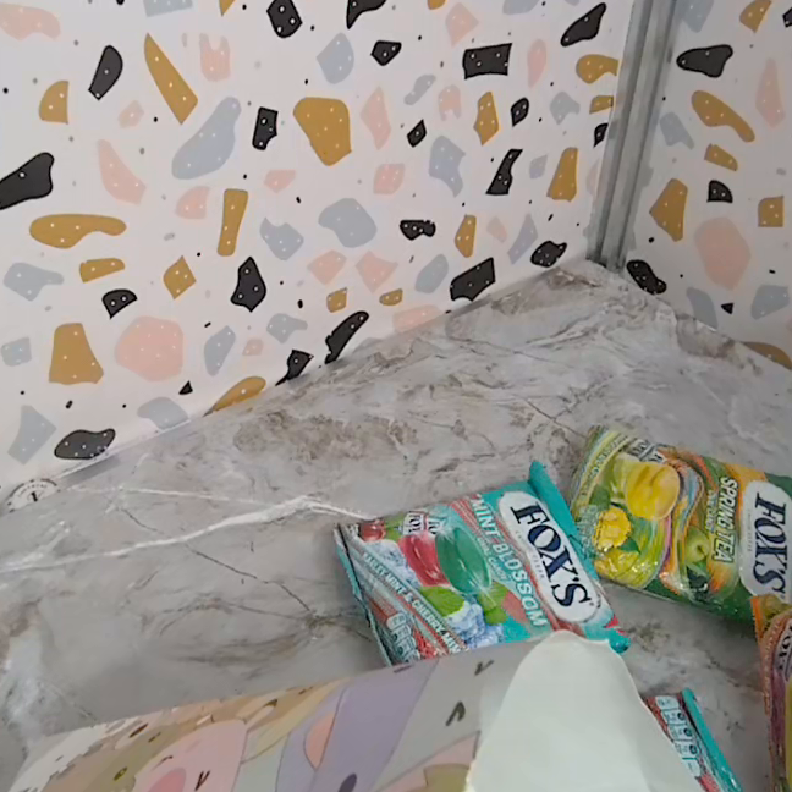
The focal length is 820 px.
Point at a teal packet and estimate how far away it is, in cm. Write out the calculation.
Pixel: (471, 573)
Edges: (370, 624), (586, 554)
Size in the image = √((586 − 370)² + (624 − 554)²) = 227 px
Actual size ≈ 14.3 cm
Depth = focal length × actual size / size in the image = 820 × 14.3 / 227 = 51.7 cm
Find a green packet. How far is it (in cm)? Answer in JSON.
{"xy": [715, 533], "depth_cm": 51.0}
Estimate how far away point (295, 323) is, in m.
0.71
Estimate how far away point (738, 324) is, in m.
0.77
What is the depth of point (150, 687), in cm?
48.5
